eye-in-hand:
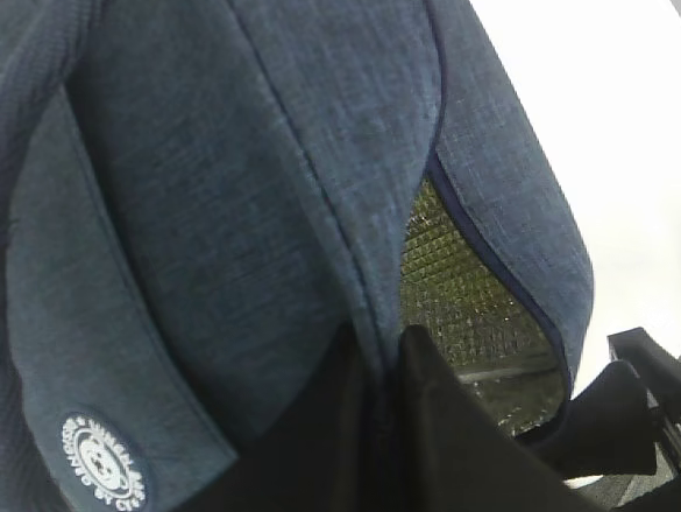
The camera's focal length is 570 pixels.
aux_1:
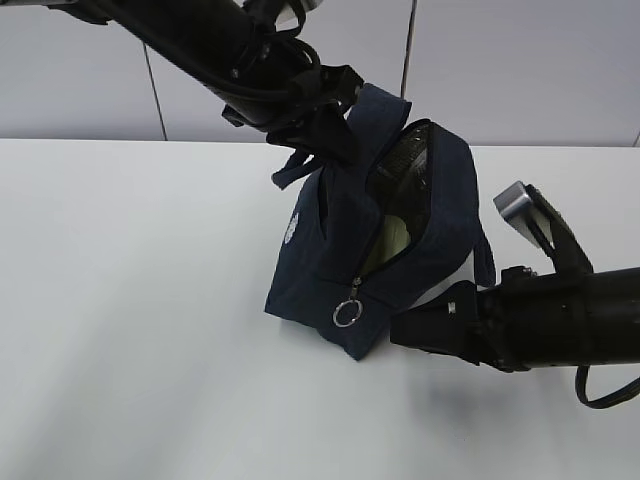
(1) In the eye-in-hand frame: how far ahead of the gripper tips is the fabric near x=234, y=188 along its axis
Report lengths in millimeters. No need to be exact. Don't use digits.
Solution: Five millimetres.
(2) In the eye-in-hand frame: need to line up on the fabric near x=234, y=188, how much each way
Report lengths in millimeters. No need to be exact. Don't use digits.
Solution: Thirty millimetres to the left, thirty-nine millimetres up.
